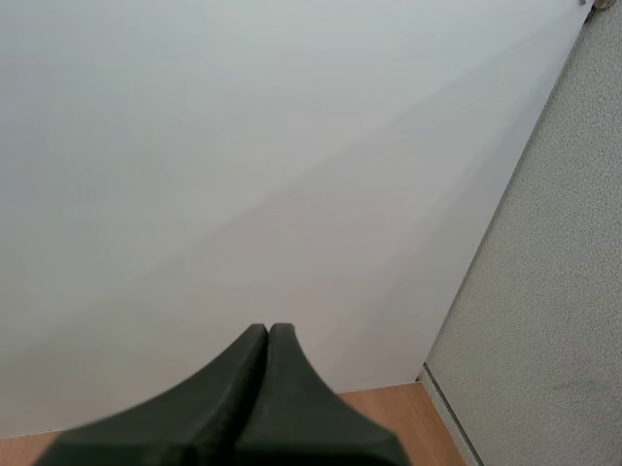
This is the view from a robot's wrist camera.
- point (214,30) camera distance (cm): 30.8
- point (494,400) camera distance (cm): 53.6
- point (192,58) camera distance (cm): 31.6
- point (535,137) camera distance (cm): 45.3
